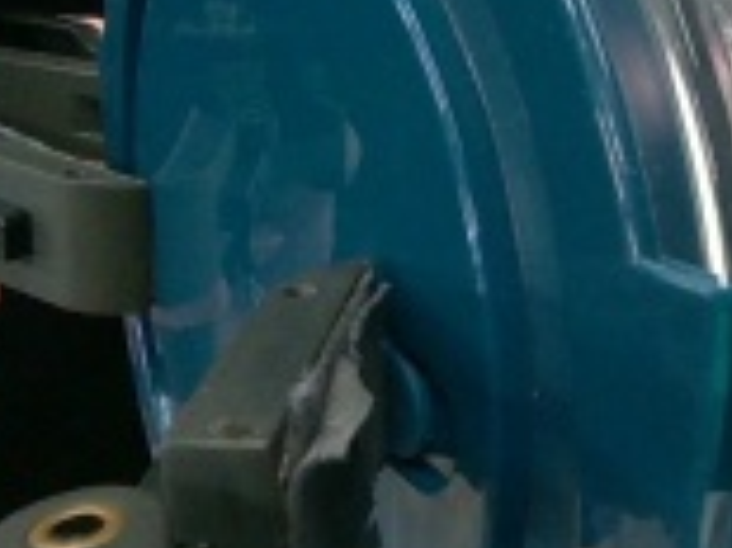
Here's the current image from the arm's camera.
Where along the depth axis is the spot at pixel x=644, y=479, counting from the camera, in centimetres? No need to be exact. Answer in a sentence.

Along the camera's viewing axis, the spot at pixel x=644, y=479 is 7 cm out.

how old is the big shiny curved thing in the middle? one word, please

unknown

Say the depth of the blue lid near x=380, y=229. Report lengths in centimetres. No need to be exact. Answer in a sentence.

From the viewpoint of this photo, the blue lid near x=380, y=229 is 10 cm away.

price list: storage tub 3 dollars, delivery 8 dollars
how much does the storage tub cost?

the storage tub costs 3 dollars.

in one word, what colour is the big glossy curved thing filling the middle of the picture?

blue

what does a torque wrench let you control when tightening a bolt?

it lets you control how much turning force you put on the bolt.

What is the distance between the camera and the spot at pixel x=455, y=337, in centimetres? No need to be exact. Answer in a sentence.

The picture puts the spot at pixel x=455, y=337 at a depth of 9 cm.

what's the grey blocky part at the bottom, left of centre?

a gripper finger

